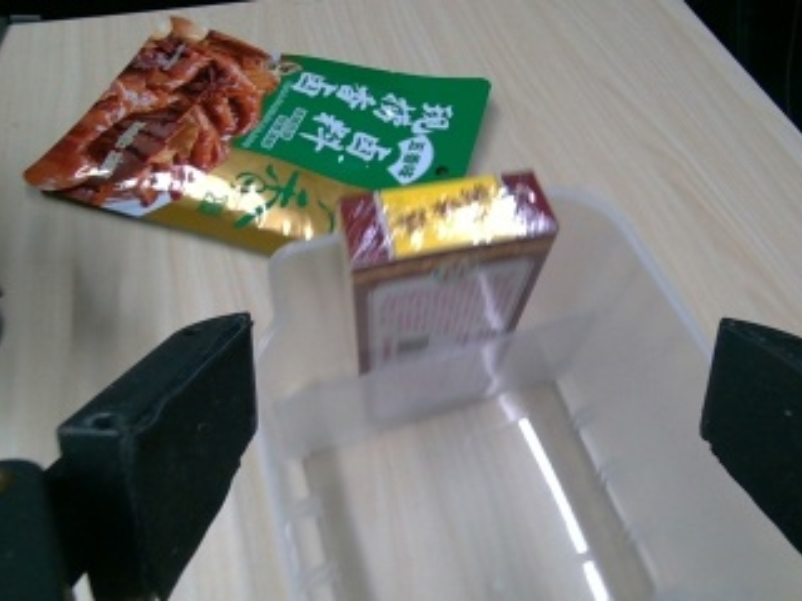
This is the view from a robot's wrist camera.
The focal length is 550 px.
The vector from the box at column 449, row 271 to the bin at column 647, row 314 has a length of 85 mm.
The depth of the bin is 197 mm.
The box has a width of 59 mm.
Measured from the camera, the box is 157 mm away.
